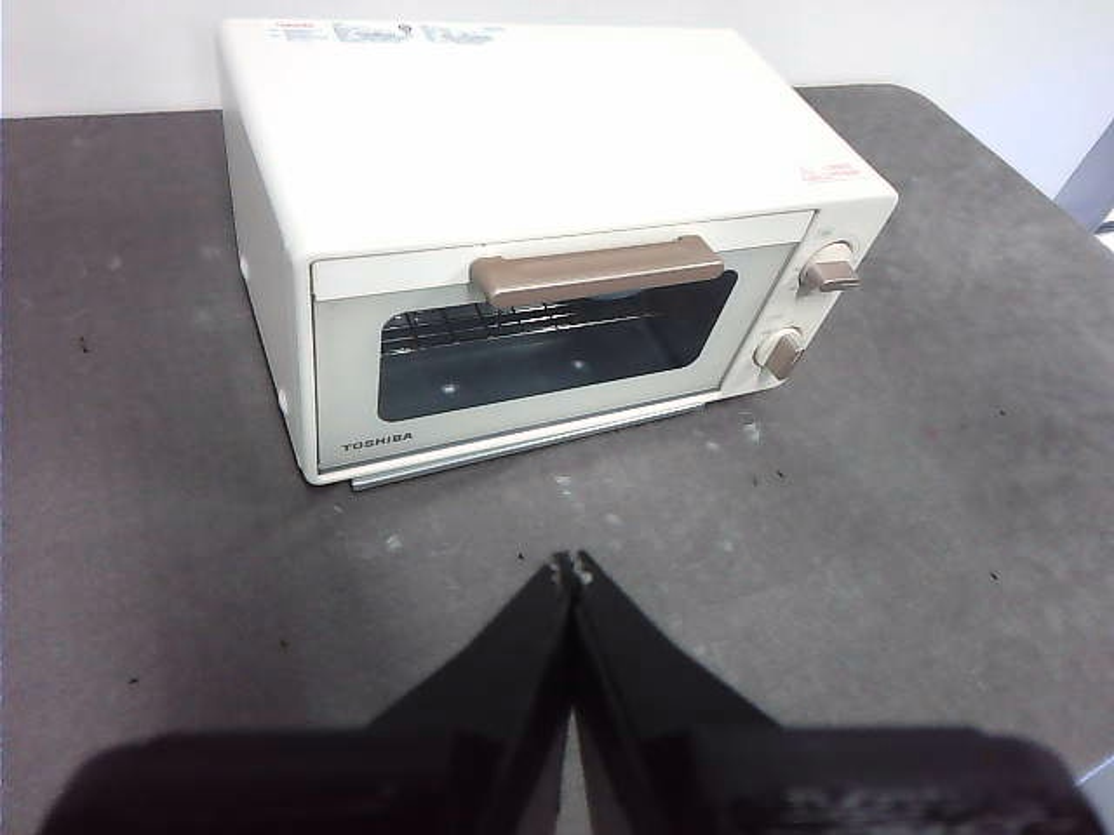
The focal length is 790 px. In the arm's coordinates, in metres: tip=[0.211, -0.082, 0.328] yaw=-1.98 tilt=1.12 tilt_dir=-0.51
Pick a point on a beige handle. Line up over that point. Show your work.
Beige handle: at (512, 282)
Where the gripper would land: below the picture
Gap right in the picture ≈ -0.004 m
Gap up in the picture ≈ 0.240 m
Picture right, in the arm's axes = (cos(yaw), sin(yaw)) = (cos(-1.98), sin(-1.98)) = (-0.398, -0.917)
Picture up, in the arm's axes = (-sin(yaw), cos(yaw)) = (0.917, -0.398)
Move = gap right × picture right + gap up × picture up = -0.004 × (-0.398, -0.917) + 0.240 × (0.917, -0.398) = (0.222, -0.092) m
Goal = tip + move = (0.211, -0.082) + (0.222, -0.092) = (0.433, -0.174) m
Length of the move = √(0.222² + (-0.092)²) = 0.240 m
Lined up before moving (within 0.02 m)? 0.240 ≥ 0.02, so no
